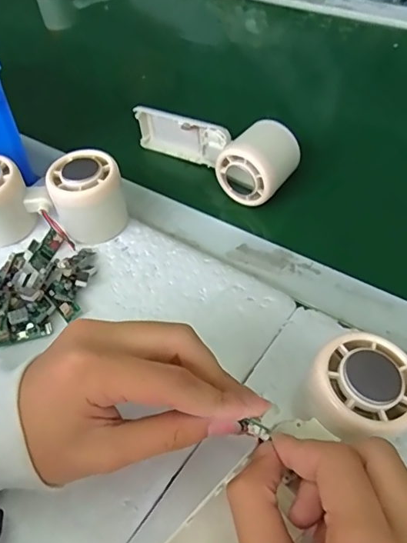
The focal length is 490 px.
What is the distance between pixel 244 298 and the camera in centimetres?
35.6

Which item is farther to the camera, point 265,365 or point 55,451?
point 265,365

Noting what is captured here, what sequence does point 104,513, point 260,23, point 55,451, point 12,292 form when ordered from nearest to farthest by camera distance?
point 55,451 → point 104,513 → point 12,292 → point 260,23

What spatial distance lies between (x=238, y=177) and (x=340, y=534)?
30.8 centimetres

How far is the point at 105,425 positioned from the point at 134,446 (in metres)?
0.02

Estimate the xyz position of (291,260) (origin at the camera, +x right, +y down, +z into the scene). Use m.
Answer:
(0.070, -0.009, 0.390)

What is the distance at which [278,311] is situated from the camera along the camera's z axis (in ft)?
1.14

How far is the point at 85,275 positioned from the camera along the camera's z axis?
1.203 feet

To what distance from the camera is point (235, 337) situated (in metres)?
0.34

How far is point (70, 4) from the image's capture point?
0.81 m

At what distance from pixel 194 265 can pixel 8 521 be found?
0.21m

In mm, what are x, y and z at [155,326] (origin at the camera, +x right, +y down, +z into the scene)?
(-24, 28, 243)

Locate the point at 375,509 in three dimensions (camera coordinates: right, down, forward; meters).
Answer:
(0.064, 0.088, 0.180)

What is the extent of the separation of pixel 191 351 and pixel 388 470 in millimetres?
100

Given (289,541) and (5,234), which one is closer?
(289,541)

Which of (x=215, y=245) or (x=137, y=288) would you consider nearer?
(x=137, y=288)

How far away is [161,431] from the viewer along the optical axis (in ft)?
0.77

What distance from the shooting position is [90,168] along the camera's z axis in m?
0.37

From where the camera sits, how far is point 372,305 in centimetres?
35.9

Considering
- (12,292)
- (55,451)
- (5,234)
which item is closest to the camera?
(55,451)

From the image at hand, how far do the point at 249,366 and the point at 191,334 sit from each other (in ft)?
0.31

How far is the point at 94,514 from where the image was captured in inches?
10.64

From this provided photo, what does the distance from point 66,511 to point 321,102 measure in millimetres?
794
